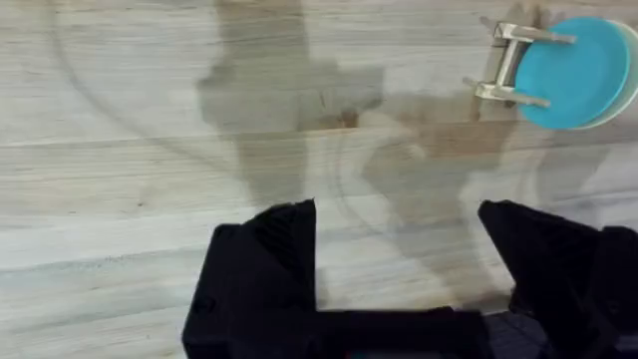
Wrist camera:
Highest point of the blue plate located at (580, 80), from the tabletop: 12 centimeters.
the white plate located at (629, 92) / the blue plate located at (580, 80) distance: 4 centimeters.
